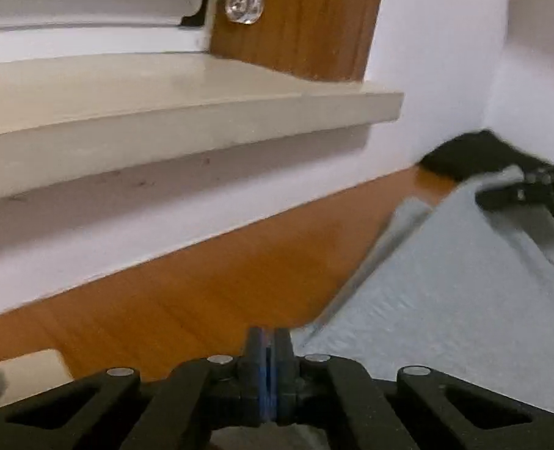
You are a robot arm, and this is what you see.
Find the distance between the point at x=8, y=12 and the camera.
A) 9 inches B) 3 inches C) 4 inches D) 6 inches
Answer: A
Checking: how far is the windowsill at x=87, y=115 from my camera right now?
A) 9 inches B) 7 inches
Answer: B
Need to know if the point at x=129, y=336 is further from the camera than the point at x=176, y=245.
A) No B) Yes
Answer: A
